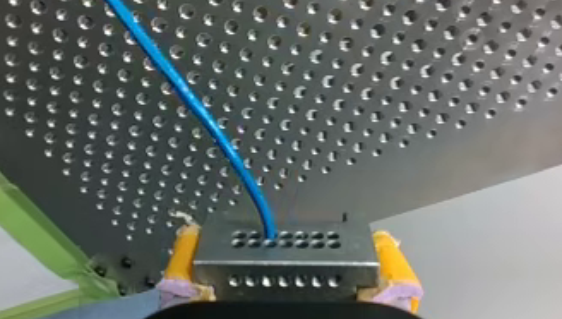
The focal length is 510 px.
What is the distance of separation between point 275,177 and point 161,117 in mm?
96

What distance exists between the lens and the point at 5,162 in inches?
15.40

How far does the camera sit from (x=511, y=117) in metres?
0.36

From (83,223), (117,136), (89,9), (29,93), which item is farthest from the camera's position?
(83,223)

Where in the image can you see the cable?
(172,79)

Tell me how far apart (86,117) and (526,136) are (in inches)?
12.26

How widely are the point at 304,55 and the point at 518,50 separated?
134 mm

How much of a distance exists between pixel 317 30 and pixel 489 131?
145 millimetres

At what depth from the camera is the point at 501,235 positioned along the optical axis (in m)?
0.43

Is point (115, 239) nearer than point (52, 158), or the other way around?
point (52, 158)

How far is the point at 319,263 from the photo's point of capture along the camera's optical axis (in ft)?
0.37

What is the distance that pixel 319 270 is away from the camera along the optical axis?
11.2 cm

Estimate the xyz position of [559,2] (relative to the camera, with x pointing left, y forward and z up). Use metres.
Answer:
(-0.164, 0.308, 0.092)

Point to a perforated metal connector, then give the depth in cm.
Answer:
[283, 268], 11.2 cm

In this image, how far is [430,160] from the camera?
15.11 inches

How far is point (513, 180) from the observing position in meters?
0.40

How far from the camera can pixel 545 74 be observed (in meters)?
0.34

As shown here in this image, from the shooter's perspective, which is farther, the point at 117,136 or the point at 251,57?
the point at 117,136

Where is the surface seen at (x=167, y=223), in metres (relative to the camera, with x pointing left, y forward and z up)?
(0.095, 0.430, -0.054)
